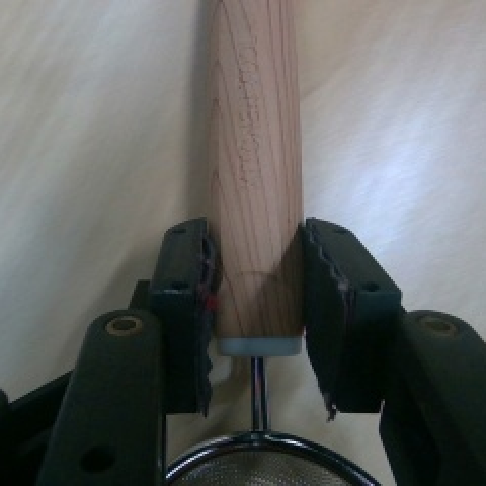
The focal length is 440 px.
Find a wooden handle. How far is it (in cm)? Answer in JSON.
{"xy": [254, 140], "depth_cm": 9.5}
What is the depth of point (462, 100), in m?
0.127
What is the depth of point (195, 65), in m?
0.123
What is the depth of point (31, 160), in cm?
11.9
